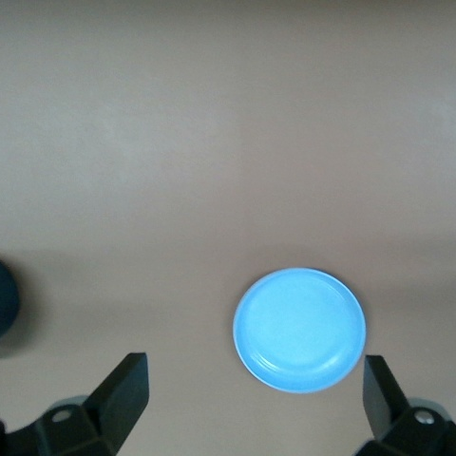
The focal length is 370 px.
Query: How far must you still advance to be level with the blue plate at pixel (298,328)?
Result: About 385 mm.
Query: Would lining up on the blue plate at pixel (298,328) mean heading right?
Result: Yes.
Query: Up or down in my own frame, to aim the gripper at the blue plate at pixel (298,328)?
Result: Down.
